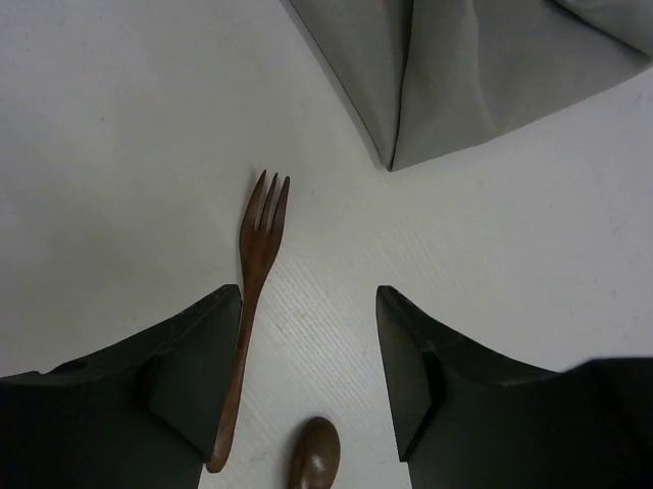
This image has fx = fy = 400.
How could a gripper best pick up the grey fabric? Pinch a fold or corner and lift.
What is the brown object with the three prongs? It is a fork, which looks like it is made of wood.
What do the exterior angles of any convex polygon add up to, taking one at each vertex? They add up to 360 degrees.
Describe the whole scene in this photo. A brown fork lies on a pale surface, with the rounded end of a brown spoon-like utensil near the bottom edge. A folded grey cloth is at the top right. Two dark gripper fingers reach in from the lower left and lower right.
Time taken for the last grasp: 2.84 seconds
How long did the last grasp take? 2.84 seconds
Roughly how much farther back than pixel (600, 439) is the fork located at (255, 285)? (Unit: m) ~0.184 m
